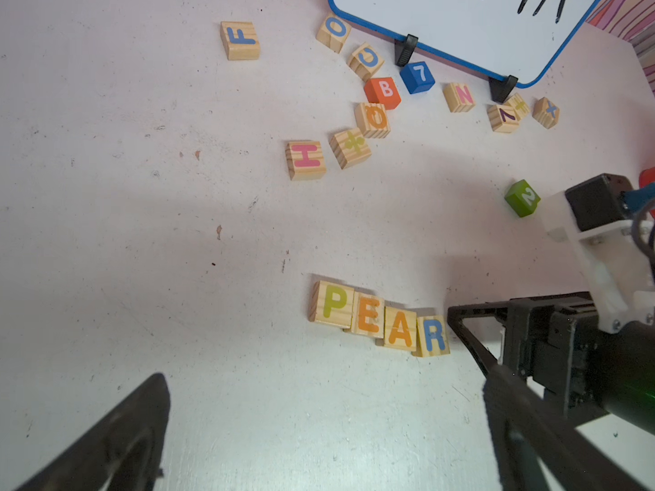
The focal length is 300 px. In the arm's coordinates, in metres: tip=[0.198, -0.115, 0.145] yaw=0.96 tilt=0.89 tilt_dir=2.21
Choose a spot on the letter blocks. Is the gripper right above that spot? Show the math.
Letter blocks: at (378, 318)
Going straight down, the gripper lands at: (244, 365)
Error right in the image ≈ 0.101 m
Error up in the image ≈ 0.030 m
Image right, in the arm's axes = (cos(yaw), sin(yaw)) = (cos(0.96), sin(0.96)) = (0.574, 0.819)
Image up, in the arm's axes = (-sin(yaw), cos(yaw)) = (-0.819, 0.574)
Move = error right × image right + error up × image up = 0.101 × (0.574, 0.819) + 0.030 × (-0.819, 0.574) = (0.033, 0.100) m
Goal = tip + move = (0.198, -0.115) + (0.033, 0.100) = (0.231, -0.015) m
Length of the move = √(0.033² + 0.100²) = 0.105 m
Lined up (within 0.02 m)? 0.105 ≥ 0.02, so no
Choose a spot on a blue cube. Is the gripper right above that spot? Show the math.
Blue cube: at (417, 76)
Going straight down, the gripper lands at: (244, 365)
Error right in the image ≈ 0.168 m
Error up in the image ≈ 0.278 m
Image right, in the arm's axes = (cos(yaw), sin(yaw)) = (cos(0.96), sin(0.96)) = (0.574, 0.819)
Image up, in the arm's axes = (-sin(yaw), cos(yaw)) = (-0.819, 0.574)
Move = error right × image right + error up × image up = 0.168 × (0.574, 0.819) + 0.278 × (-0.819, 0.574) = (-0.131, 0.297) m
Goal = tip + move = (0.198, -0.115) + (-0.131, 0.297) = (0.067, 0.182) m
Length of the move = √((-0.131)² + 0.297²) = 0.325 m
Lined up (within 0.02 m)? 0.325 ≥ 0.02, so no
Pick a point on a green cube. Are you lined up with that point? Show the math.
Green cube: at (522, 196)
Going straight down, the gripper lands at: (244, 365)
Error right in the image ≈ 0.296 m
Error up in the image ≈ 0.158 m
Image right, in the arm's axes = (cos(yaw), sin(yaw)) = (cos(0.96), sin(0.96)) = (0.574, 0.819)
Image up, in the arm's axes = (-sin(yaw), cos(yaw)) = (-0.819, 0.574)
Move = error right × image right + error up × image up = 0.296 × (0.574, 0.819) + 0.158 × (-0.819, 0.574) = (0.041, 0.333) m
Goal = tip + move = (0.198, -0.115) + (0.041, 0.333) = (0.239, 0.218) m
Length of the move = √(0.041² + 0.333²) = 0.336 m
Lined up (within 0.02 m)? 0.336 ≥ 0.02, so no
